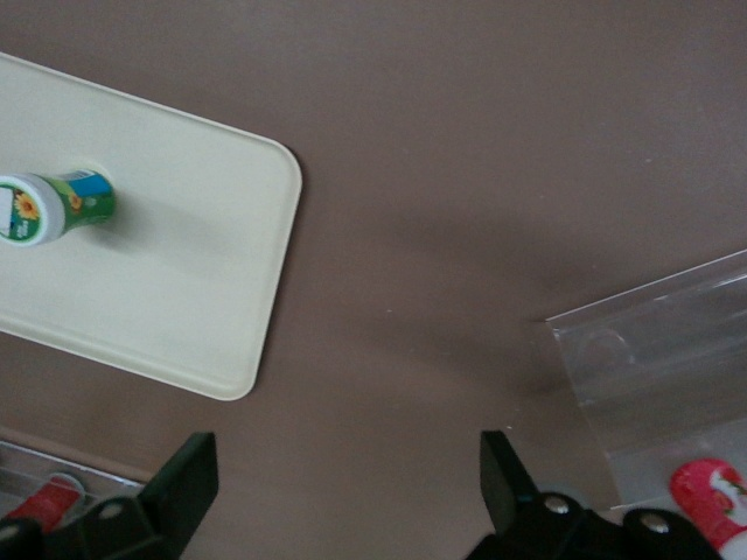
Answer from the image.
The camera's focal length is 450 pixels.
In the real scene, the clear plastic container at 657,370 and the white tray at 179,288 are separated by 46.6cm, point to point.
